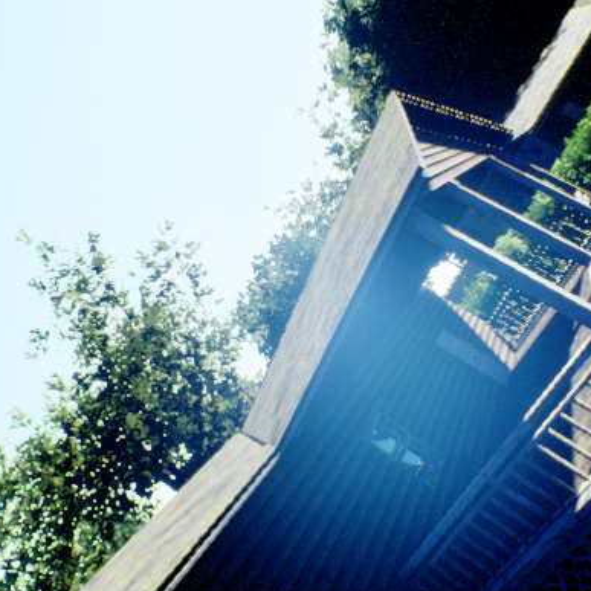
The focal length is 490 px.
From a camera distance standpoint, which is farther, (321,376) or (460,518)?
(460,518)

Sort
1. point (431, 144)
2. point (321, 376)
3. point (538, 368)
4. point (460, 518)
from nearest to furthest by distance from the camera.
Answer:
point (321, 376), point (460, 518), point (431, 144), point (538, 368)

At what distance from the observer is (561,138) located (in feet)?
85.4

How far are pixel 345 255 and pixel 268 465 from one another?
10.3 ft

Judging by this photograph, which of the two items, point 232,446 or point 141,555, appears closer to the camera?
point 141,555

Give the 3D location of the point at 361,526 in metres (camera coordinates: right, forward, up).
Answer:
(1.07, 7.99, -3.66)

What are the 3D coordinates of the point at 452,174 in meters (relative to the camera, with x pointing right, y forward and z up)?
(2.73, 8.19, 2.09)

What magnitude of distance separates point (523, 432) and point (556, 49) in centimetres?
3367

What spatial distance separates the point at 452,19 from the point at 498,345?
129ft

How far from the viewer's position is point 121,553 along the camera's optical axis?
35.7 feet

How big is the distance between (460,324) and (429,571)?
8.63 metres

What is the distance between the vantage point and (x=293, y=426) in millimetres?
6764

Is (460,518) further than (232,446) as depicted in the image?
No

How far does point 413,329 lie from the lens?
542 inches

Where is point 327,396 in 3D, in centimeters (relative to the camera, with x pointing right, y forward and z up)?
(63, 929, -187)

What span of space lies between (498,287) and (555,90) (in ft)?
47.1

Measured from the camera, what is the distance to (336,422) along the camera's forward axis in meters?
9.69

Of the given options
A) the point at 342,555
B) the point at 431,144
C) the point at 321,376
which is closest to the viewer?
the point at 321,376

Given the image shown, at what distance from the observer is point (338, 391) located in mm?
10446

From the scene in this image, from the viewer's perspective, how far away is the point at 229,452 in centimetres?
1179

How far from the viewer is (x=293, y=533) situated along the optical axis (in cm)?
749

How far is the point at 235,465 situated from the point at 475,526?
13.3ft

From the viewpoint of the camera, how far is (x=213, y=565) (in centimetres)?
674
